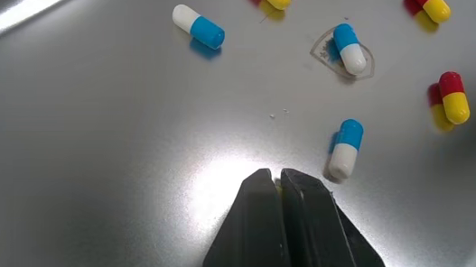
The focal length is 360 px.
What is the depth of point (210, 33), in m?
0.12
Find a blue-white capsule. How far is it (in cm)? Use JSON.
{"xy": [344, 34], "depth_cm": 12.8}
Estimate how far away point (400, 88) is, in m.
0.13
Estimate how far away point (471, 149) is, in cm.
12.4
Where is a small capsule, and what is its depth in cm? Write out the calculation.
Pixel: (187, 20)
Edge pixels: (173, 10), (222, 42)
Size in pixels = sqrt((222 - 173)^2 + (42 - 10)^2) = 59 px
True size: about 2.0 cm
Depth = focal length * true size / size in pixels = 360 * 2.0 / 59 = 12.2 cm
